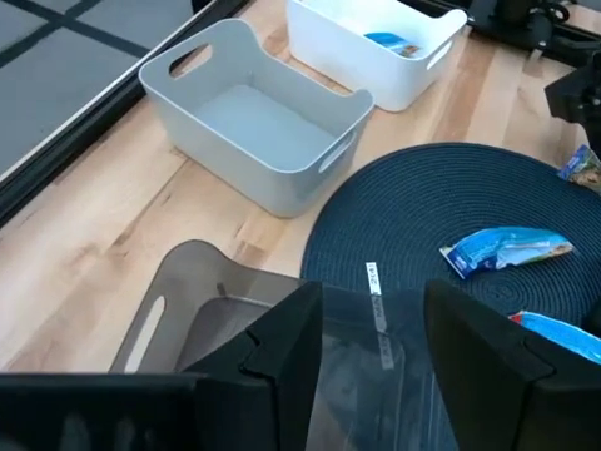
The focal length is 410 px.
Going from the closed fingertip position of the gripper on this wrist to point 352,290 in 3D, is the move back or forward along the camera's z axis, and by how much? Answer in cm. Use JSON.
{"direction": "forward", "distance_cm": 25.4}

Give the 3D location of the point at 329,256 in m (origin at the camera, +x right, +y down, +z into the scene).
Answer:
(0.028, 0.029, 0.379)

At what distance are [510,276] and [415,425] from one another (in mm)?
170

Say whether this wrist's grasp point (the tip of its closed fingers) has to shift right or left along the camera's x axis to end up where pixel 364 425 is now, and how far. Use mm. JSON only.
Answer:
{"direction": "right", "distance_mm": 28}

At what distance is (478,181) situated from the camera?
1.428 feet

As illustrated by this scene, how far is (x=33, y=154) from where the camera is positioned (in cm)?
41.8

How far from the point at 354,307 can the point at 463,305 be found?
0.274m

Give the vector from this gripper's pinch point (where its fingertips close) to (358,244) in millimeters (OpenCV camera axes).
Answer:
(36, -1, 279)

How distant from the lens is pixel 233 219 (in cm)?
39.9

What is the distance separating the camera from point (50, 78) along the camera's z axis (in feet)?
5.640

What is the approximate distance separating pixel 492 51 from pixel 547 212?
0.941 feet

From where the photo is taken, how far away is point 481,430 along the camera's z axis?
0.231 ft

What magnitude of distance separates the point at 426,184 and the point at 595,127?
200 millimetres

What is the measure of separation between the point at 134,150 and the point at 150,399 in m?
0.446

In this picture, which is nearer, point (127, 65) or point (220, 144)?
point (220, 144)

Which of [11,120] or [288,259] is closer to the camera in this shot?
[288,259]

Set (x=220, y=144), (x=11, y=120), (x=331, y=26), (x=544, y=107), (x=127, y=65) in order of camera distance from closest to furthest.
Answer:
(x=220, y=144) < (x=331, y=26) < (x=544, y=107) < (x=11, y=120) < (x=127, y=65)

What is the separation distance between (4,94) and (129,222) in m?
1.667

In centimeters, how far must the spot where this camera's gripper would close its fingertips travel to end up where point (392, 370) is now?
24.4

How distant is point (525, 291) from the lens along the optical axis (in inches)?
14.35

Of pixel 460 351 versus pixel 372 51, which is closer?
pixel 460 351

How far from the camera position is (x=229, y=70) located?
481mm

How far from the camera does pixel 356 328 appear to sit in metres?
0.342

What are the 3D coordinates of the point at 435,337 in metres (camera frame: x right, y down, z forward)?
(0.032, 0.026, 0.092)

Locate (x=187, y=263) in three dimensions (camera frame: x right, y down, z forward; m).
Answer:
(-0.100, 0.034, 0.373)

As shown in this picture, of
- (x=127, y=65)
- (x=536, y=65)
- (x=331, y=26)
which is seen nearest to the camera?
(x=331, y=26)

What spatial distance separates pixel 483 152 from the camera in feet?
1.507
